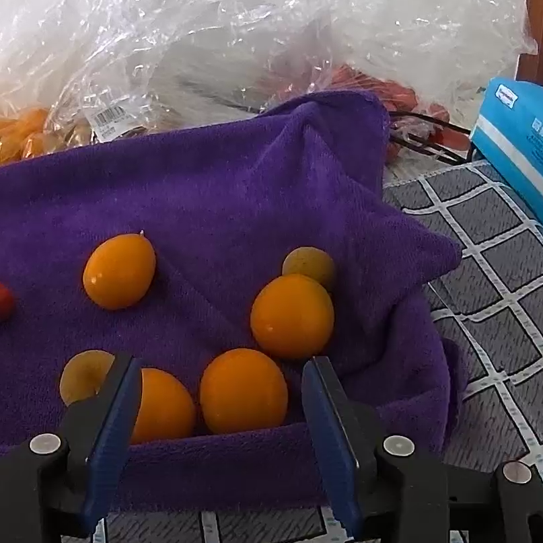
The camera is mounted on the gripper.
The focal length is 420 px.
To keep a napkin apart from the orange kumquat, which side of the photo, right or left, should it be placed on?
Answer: right
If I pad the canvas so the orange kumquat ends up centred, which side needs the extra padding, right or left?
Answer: left
